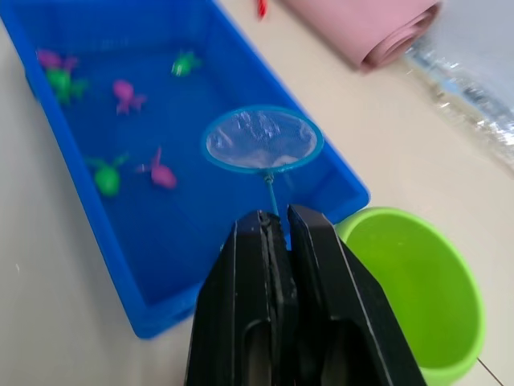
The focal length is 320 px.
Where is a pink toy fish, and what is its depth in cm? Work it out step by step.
Pixel: (163, 177)
Edge pixels: (152, 163), (175, 187)
Apparent size = √((175 − 152)² + (187 − 163)²) = 33 px
Physical size ≈ 3.0 cm
Depth = focal length × physical size / apparent size = 320 × 3.0 / 33 = 29.1 cm
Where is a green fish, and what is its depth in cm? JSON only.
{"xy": [188, 62], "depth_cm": 35.7}
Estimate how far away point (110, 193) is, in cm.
25.4
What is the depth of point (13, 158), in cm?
26.4
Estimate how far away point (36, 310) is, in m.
0.221
